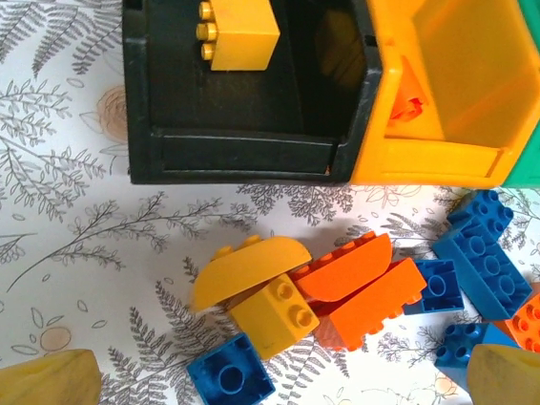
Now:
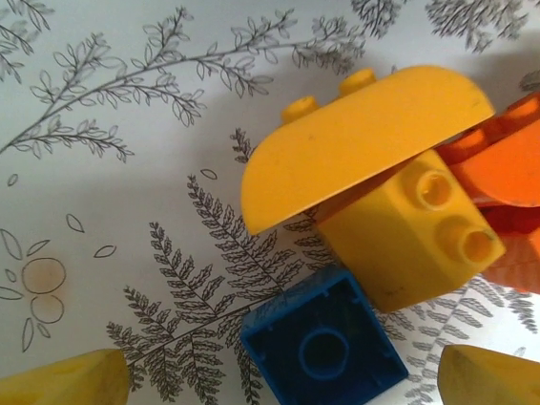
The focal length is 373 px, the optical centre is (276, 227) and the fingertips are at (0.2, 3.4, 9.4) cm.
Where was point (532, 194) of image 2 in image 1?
[329, 295]
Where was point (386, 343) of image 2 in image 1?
[264, 371]
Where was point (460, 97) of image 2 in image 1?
[297, 251]
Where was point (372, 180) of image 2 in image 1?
[257, 286]
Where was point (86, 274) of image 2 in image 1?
[84, 338]
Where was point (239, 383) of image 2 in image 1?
out of view
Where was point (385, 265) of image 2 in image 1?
[264, 330]
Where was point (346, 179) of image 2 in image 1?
[245, 285]
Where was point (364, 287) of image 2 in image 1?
[253, 343]
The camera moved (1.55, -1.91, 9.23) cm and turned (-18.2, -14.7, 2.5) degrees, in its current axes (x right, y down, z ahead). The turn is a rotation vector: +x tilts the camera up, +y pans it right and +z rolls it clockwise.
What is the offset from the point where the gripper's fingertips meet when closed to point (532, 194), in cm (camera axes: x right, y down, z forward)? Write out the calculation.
In image 1: (329, 295)
Lens distortion: small
With the camera's turn undone = (329, 295) rotated by (18.2, 14.7, -2.5) degrees = (433, 171)
Parallax in x = 433 - 532 = -99 px
Pixels from centre = 433 - 276 = 157 px
Depth = (focal length * move right - pixels from centre * move ahead) / parallax = (373 * 1.55 - 157 * 9.23) / (-99) = (578.15 - 1449.11) / (-99) = -870.96 / (-99) = 8.8 cm
Right of the camera = (x - centre x) * depth / focal length = (532 - 276) * 8.8 / 373 = 6.0 cm
Down from the camera = (y - centre y) * depth / focal length = (194 - 227) * 8.8 / 373 = -0.8 cm
From the fingertips = (right, down, depth) - fingertips = (6.0, -0.8, 8.8) - (0.2, 3.4, 9.4) = (5.8, -4.2, -0.6) cm
Would closing now pinch that exact spot? no
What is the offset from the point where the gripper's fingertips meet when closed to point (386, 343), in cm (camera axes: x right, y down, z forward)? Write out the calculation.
In image 1: (264, 371)
Lens distortion: small
With the camera's turn undone = (264, 371) rotated by (18.2, 14.7, -2.5) degrees = (363, 246)
Parallax in y = 246 - 343 = -97 px
Pixels from centre = 246 - 227 = 19 px
Depth = (focal length * move down - pixels from centre * move ahead) / parallax = (373 * (-1.91) - 19 * 9.23) / (-97) = (-712.43 - 175.37) / (-97) = -887.8 / (-97) = 9.2 cm
Right of the camera = (x - centre x) * depth / focal length = (386 - 276) * 9.2 / 373 = 2.7 cm
Down from the camera = (y - centre y) * depth / focal length = (343 - 227) * 9.2 / 373 = 2.9 cm
From the fingertips = (right, down, depth) - fingertips = (2.7, 2.9, 9.2) - (0.2, 3.4, 9.4) = (2.5, -0.5, -0.2) cm
Would closing now pinch that exact spot? maybe
